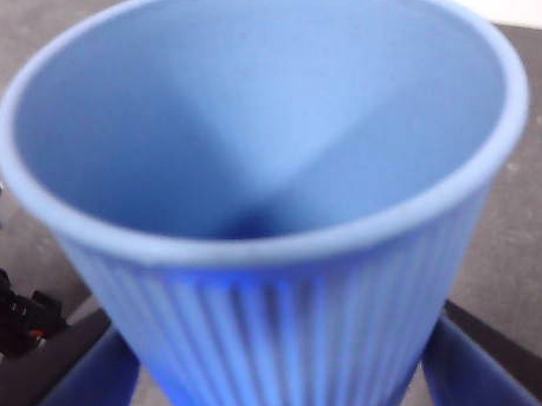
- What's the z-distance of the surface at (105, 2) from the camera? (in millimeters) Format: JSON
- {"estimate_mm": 836}
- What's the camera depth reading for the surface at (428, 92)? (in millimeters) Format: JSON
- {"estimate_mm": 101}
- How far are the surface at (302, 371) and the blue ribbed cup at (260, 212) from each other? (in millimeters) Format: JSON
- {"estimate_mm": 70}
